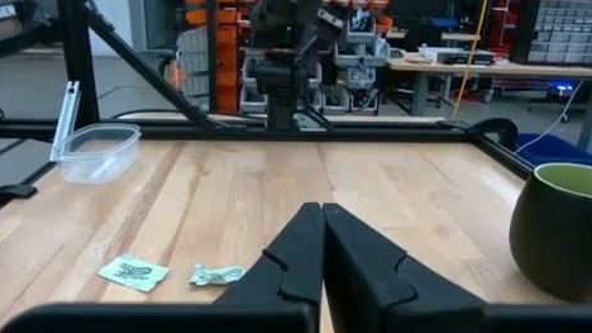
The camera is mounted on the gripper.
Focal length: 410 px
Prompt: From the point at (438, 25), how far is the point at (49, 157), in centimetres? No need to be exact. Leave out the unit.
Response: 334

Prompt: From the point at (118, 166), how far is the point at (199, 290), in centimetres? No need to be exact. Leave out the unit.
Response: 29

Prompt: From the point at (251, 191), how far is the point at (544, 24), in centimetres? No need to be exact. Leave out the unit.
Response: 230

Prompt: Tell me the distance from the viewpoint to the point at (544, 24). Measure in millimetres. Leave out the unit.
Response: 2213

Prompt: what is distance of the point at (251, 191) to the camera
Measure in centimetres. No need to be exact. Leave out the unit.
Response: 56

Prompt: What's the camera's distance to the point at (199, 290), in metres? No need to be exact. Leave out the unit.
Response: 0.37

